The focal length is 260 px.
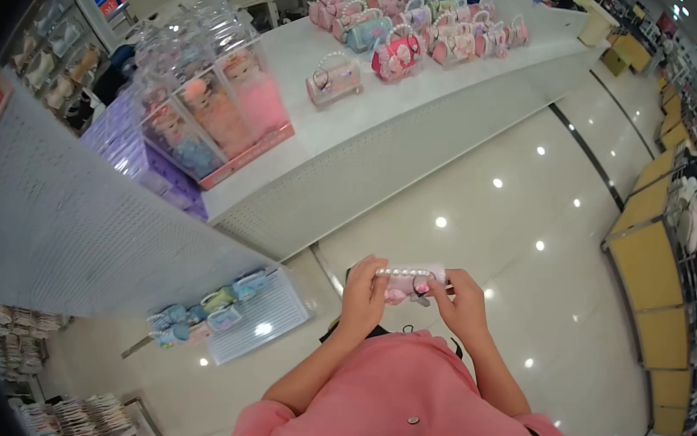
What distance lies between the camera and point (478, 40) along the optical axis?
73.3 cm

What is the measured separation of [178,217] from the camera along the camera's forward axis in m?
0.495

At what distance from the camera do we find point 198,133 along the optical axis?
48.5cm

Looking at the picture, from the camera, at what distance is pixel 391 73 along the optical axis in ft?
2.200

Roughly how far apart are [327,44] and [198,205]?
0.747 meters

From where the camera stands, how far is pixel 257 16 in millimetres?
1810

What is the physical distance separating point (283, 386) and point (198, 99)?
527 millimetres

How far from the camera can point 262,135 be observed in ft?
1.974

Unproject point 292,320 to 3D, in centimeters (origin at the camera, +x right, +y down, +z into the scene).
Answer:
(-28.0, 49.9, 120.2)

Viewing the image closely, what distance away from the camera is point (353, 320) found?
38.1 centimetres

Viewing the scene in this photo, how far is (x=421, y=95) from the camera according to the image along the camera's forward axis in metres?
0.715

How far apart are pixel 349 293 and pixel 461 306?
0.179 m

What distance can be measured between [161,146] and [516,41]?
1.319 meters

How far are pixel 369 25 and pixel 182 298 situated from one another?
1196mm

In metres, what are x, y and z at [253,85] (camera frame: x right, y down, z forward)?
(-0.206, -0.281, 0.485)

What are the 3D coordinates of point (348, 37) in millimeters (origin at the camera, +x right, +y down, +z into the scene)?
(-10, -602, 728)

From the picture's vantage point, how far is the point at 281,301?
3.951 feet

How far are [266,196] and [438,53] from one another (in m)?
0.726
